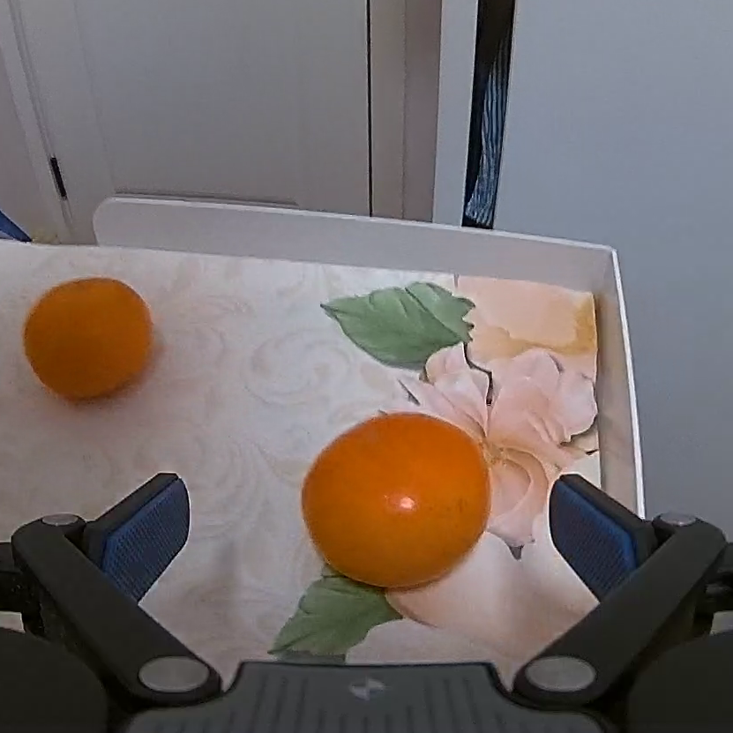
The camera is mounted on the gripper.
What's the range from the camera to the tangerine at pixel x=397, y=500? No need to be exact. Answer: The camera is 0.19 m from the tangerine at pixel x=397, y=500.
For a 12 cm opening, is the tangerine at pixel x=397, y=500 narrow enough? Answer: Yep
